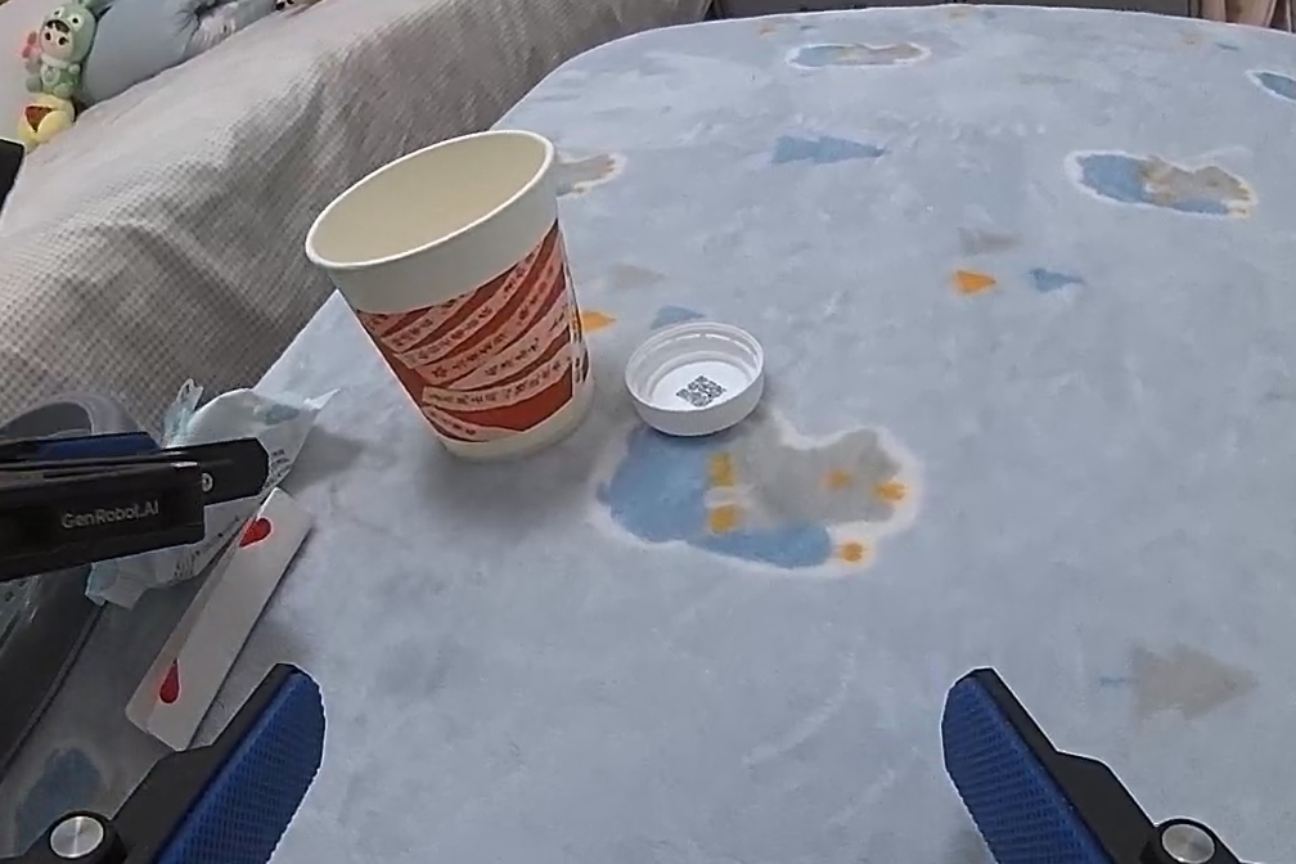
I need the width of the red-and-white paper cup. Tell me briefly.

0.057 m

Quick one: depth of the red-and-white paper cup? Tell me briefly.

0.174 m.

